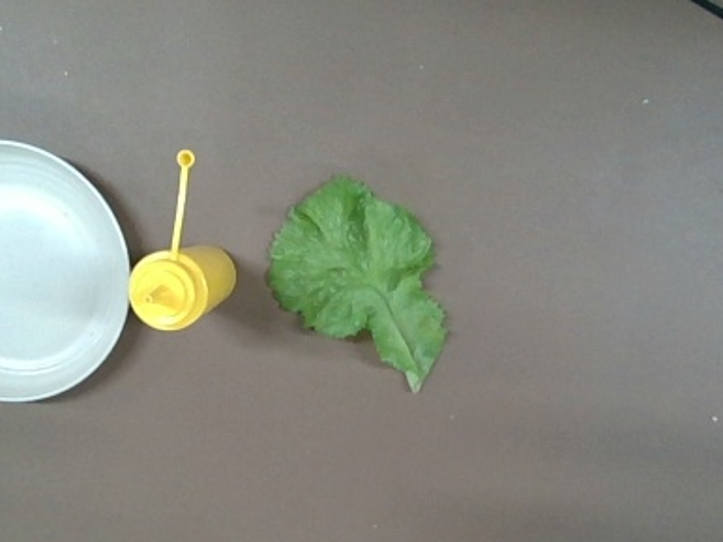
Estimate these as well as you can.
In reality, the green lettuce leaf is 14.2 cm wide.
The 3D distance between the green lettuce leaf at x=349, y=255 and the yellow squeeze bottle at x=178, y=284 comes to 17.1 cm.
